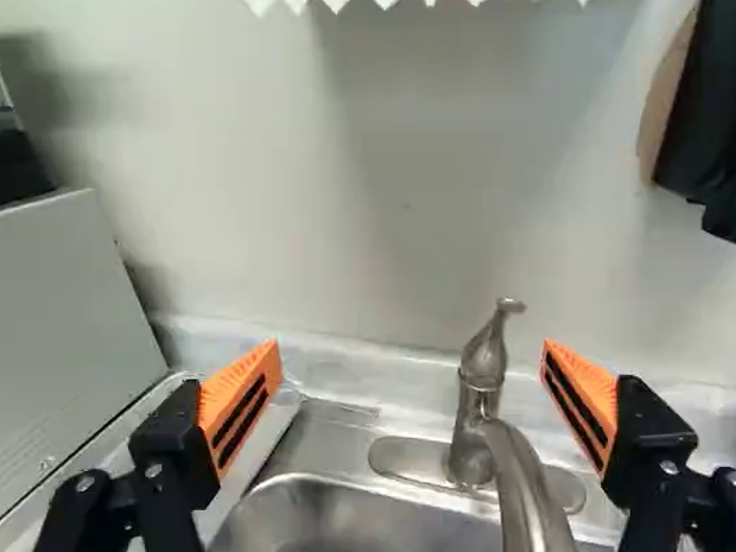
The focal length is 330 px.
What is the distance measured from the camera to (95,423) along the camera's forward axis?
46.6cm

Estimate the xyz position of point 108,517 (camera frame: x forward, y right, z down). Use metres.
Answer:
(0.112, -0.081, 0.076)

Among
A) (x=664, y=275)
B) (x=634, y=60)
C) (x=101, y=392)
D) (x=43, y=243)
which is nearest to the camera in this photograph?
(x=634, y=60)

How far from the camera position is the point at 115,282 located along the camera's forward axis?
0.471 m

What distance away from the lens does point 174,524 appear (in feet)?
0.315

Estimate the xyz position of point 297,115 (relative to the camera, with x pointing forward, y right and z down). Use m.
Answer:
(0.380, -0.077, -0.180)

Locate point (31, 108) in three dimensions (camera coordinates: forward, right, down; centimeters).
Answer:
(49.3, -46.0, -23.1)

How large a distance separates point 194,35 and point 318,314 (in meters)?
0.361

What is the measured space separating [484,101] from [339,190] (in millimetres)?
187

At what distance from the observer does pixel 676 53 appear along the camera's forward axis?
0.800 ft

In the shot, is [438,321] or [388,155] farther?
[438,321]

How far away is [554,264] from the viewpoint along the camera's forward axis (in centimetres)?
35.9

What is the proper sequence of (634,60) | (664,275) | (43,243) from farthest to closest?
(43,243) > (664,275) > (634,60)

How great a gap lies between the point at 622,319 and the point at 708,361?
4.66 inches

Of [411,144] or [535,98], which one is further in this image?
[411,144]

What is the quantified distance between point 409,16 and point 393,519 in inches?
21.05

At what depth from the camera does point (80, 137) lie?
19.29 inches

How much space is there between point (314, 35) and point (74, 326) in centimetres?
43.1

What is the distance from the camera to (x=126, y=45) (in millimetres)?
407

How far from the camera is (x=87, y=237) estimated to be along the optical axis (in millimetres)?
433

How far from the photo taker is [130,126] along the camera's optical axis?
1.497 feet

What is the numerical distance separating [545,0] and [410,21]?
120 mm

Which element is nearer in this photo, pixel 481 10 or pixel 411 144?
pixel 481 10
